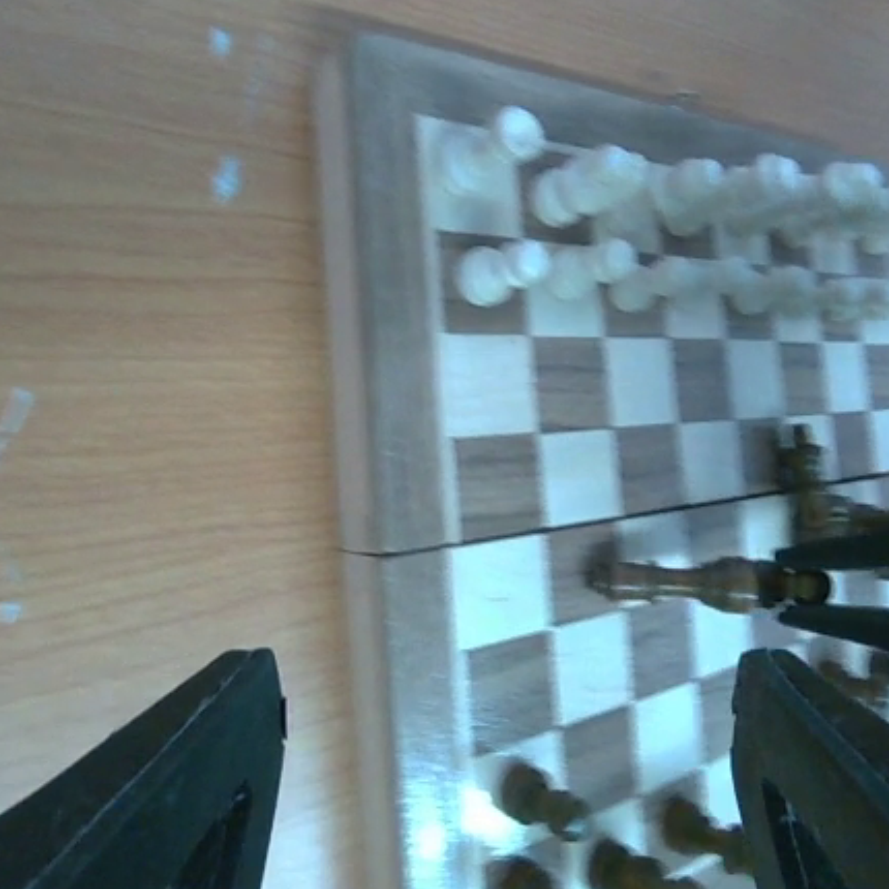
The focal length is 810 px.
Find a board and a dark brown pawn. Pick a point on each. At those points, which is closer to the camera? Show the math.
Board: pixel (526, 433), depth ≈ 24.1 cm
Dark brown pawn: pixel (532, 801), depth ≈ 21.8 cm
Depths: 21.8 < 24.1
Closer to the camera: dark brown pawn
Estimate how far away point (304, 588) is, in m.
0.224
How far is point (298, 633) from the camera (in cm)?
22.2
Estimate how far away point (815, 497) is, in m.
0.303
